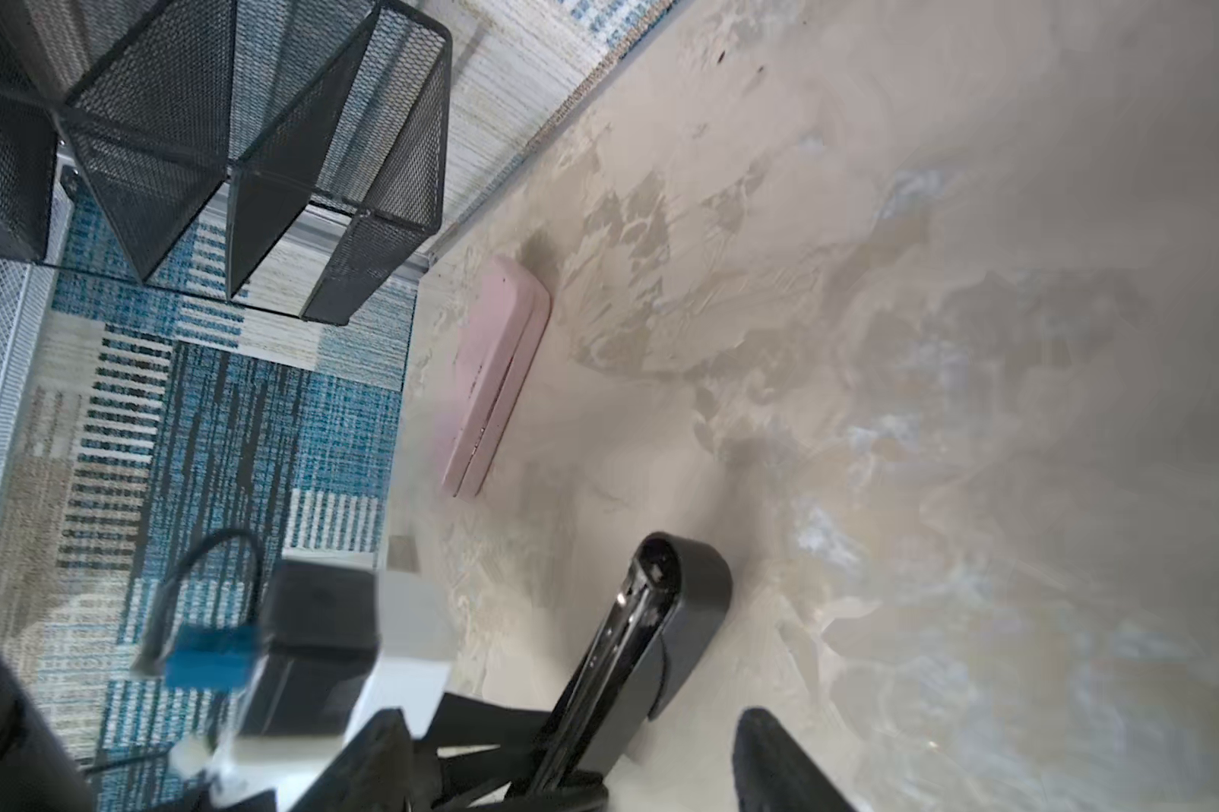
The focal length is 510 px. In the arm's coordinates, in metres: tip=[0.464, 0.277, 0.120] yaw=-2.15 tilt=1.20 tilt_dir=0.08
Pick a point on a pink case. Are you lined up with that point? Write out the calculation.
Pink case: pixel (505, 317)
Spot straight below the gripper: (858, 710)
Error right in the picture ~ -0.164 m
Error up in the picture ~ 0.202 m
Picture right, in the arm's axes = (cos(yaw), sin(yaw)) = (cos(-2.15), sin(-2.15)) = (-0.547, -0.837)
Picture up, in the arm's axes = (-sin(yaw), cos(yaw)) = (0.837, -0.547)
Move = error right * picture right + error up * picture up = -0.164 * (-0.547, -0.837) + 0.202 * (0.837, -0.547) = (0.259, 0.027) m
Target = tip + move = (0.464, 0.277) + (0.259, 0.027) = (0.723, 0.304) m
Distance to move = sqrt(0.259**2 + 0.027**2) = 0.260 m
Lined up (within 0.02 m)? 0.260 >= 0.02, so no
